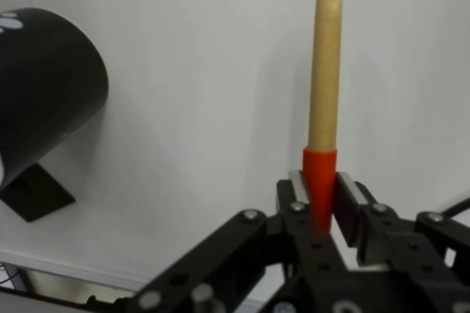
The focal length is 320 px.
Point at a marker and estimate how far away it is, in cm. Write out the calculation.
Position in the image: (323, 112)
Opposite edges: (309, 114), (337, 116)
Size in the image = √((337 - 309)² + (116 - 114)²) = 28 px
Real size ≈ 1.3 cm
Depth = focal length × real size / size in the image = 320 × 1.3 / 28 = 14.9 cm
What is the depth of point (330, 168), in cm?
15.7
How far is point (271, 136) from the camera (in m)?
0.248
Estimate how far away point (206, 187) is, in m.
0.285
